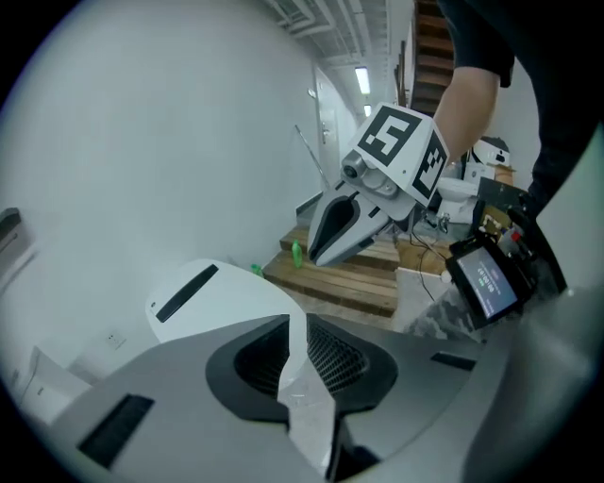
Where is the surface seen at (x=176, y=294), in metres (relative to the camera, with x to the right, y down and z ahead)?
(-0.452, 0.191, 0.404)

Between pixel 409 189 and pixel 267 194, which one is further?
pixel 267 194

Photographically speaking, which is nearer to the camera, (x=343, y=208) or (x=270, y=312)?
(x=343, y=208)

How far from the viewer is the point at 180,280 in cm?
46.2

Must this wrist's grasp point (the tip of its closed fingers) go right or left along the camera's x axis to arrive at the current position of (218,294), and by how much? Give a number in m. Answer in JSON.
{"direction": "left", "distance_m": 0.304}

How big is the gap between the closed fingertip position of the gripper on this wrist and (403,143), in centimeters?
15.6

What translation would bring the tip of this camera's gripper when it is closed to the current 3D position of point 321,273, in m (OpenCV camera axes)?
(0.144, 0.180, 0.954)

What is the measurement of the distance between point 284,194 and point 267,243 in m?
0.49

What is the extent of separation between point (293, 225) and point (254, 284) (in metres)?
1.07

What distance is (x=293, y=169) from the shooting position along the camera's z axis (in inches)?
53.29

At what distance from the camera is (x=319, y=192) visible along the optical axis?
2.06 m

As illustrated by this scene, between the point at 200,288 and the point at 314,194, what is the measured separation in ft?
5.74

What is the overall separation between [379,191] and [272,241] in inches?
45.78

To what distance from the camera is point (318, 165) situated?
4.578ft

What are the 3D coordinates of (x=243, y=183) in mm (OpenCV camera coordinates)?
(-378, -384, 850)

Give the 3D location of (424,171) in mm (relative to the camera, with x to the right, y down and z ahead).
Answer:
(101, -59, 88)

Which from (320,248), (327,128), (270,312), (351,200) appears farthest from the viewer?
(327,128)

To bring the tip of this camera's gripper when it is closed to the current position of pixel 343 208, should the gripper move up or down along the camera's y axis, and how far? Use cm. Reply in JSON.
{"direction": "up", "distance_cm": 9.9}

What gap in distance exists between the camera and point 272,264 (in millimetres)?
1213

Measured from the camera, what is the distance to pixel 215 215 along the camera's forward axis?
72.2 cm

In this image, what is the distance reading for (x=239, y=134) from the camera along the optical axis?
2.389 ft

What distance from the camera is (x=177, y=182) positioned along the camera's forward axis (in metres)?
0.50

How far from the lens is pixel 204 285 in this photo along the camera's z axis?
47.6 centimetres

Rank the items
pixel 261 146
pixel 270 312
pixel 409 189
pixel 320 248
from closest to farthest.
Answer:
1. pixel 409 189
2. pixel 320 248
3. pixel 270 312
4. pixel 261 146

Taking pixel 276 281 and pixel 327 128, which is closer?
pixel 276 281

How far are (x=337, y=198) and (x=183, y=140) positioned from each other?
0.79 meters

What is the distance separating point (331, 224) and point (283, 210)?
118.1 cm
